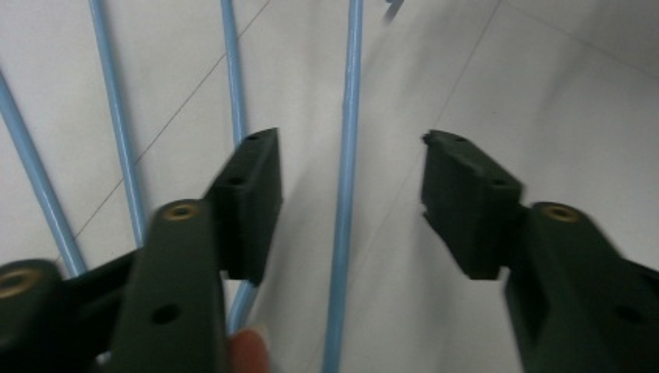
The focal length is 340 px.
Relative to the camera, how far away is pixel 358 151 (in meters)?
0.14

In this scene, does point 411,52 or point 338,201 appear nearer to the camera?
point 338,201

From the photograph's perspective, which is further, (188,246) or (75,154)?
(75,154)

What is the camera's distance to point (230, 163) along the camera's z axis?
0.09 metres

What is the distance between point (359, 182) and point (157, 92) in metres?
0.09

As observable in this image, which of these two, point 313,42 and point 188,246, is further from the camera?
point 313,42

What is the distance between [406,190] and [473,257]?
5.5cm

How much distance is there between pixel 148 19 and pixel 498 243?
0.16 meters

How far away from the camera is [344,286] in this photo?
0.392 ft

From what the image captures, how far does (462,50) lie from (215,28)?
0.11 m

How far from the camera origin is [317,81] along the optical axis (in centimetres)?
14.3

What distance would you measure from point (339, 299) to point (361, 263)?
0.048 ft

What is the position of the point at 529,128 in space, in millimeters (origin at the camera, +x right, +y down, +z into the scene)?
(86, -25, 144)

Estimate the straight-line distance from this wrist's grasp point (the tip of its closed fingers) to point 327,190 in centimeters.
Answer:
2.3

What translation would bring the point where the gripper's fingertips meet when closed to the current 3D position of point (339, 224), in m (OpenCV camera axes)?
(-0.001, 0.019, 0.018)

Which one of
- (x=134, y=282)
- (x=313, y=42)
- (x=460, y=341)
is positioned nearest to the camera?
(x=134, y=282)

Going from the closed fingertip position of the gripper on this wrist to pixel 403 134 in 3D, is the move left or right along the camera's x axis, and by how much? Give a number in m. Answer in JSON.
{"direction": "right", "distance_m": 0.026}

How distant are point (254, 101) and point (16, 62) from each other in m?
0.10

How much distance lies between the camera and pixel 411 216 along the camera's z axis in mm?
129

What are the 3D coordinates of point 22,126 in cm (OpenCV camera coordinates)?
(-11.6, -2.3, 12.7)

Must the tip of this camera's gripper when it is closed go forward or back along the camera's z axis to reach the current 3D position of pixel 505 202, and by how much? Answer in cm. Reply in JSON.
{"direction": "back", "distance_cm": 3.4}

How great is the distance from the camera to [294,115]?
13.7cm

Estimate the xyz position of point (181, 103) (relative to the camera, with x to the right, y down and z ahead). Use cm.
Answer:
(-6.0, -3.4, 13.5)

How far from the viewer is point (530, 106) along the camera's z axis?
14.7 centimetres

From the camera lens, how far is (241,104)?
0.445ft

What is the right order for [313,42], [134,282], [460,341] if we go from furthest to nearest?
[313,42] → [460,341] → [134,282]

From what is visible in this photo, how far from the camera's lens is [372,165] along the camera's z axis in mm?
134
